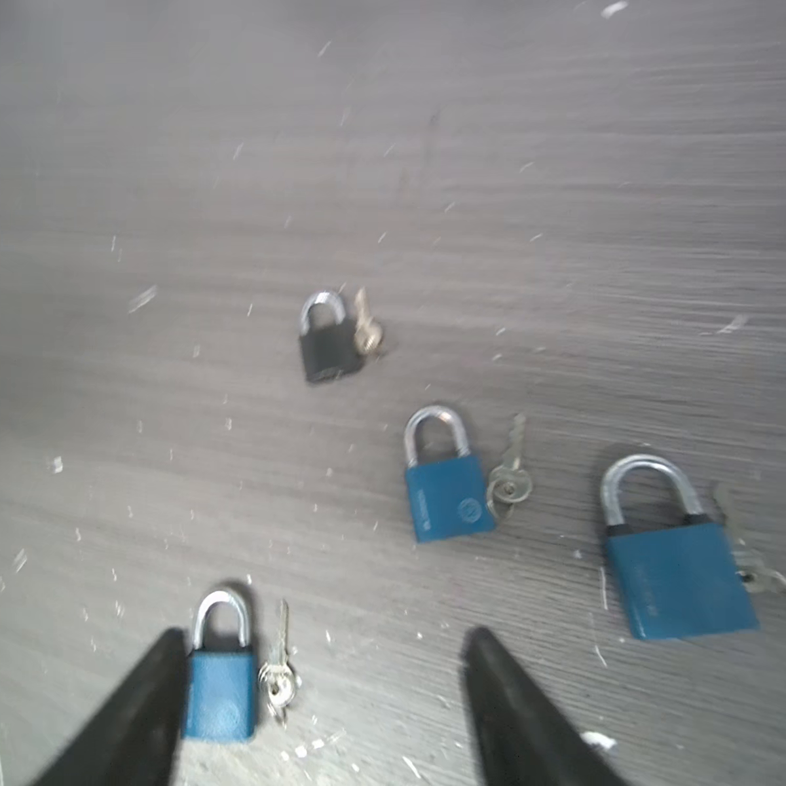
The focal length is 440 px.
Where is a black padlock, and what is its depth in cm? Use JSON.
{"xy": [328, 348], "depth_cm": 25.3}
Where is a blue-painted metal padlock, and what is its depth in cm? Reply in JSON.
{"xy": [228, 669], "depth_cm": 21.3}
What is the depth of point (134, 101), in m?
0.369
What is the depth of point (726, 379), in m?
0.210
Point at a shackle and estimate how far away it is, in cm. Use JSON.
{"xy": [442, 413], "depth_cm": 23.1}
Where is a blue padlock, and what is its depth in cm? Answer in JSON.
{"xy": [686, 596], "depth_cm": 17.8}
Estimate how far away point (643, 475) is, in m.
0.207
